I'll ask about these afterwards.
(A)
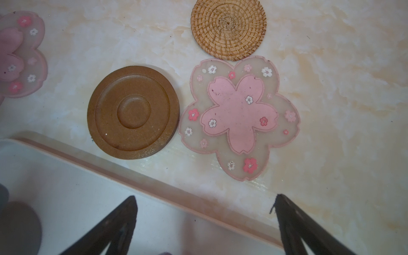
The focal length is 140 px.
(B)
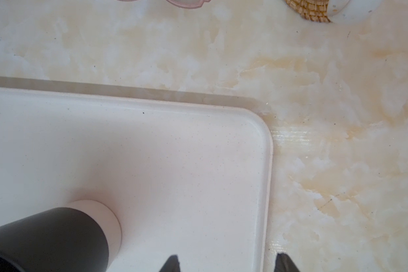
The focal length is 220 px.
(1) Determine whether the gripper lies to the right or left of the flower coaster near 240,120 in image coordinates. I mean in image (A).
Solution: left
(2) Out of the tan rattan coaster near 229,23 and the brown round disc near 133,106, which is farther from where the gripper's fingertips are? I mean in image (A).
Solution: tan rattan coaster
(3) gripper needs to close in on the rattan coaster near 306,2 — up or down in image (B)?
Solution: up
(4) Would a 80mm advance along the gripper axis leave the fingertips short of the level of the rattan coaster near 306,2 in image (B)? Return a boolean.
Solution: true
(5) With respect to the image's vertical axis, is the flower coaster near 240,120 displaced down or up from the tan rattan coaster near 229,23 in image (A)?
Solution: down
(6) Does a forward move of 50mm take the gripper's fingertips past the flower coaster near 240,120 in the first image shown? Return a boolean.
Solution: false
